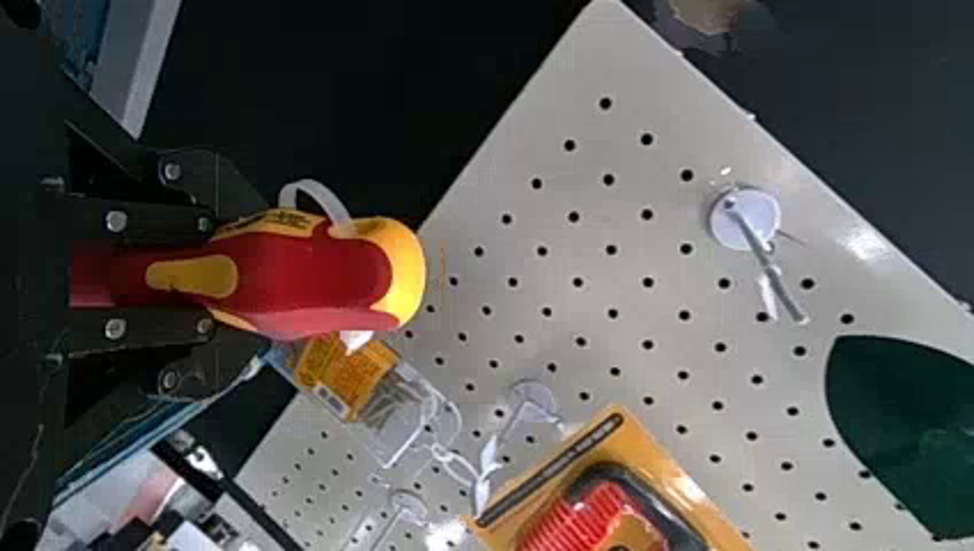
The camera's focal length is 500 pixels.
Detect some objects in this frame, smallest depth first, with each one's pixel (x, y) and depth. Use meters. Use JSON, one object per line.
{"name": "dark green object", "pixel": [906, 409], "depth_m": 0.199}
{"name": "clear plastic package", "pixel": [384, 402], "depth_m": 0.258}
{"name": "white pegboard hook", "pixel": [745, 216], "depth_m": 0.260}
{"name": "red tool in packaging", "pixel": [596, 503], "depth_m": 0.265}
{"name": "white pegboard", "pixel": [573, 253], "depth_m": 0.300}
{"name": "white pegboard hook", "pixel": [531, 400], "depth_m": 0.344}
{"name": "white pegboard hook", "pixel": [407, 506], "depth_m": 0.421}

